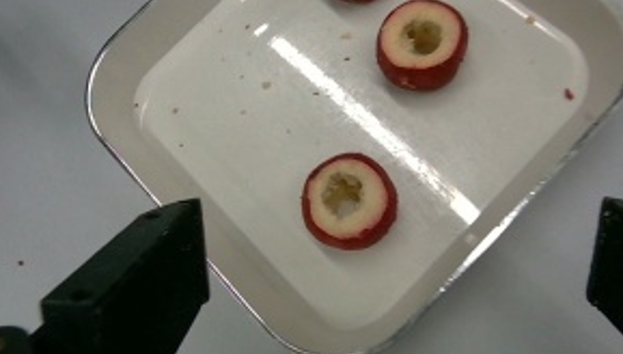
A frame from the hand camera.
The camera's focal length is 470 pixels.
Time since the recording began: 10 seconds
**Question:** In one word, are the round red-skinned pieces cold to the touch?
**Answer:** Unknown

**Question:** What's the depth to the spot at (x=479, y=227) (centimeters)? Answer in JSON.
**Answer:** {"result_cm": 14.5}

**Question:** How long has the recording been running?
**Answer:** 10 seconds

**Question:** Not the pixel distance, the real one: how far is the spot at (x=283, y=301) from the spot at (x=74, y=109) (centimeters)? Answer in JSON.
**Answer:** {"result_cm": 12.2}

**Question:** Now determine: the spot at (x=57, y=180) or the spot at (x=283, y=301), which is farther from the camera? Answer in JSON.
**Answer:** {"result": "spot at (x=57, y=180)"}

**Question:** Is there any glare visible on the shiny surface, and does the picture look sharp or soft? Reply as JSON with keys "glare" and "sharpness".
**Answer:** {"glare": true, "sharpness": "soft"}

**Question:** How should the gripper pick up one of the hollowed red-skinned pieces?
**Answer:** Grip it gently by its sides so the soft-looking piece isn't crushed or bruised.

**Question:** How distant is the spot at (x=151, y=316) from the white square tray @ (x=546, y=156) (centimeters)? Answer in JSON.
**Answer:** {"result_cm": 12.4}

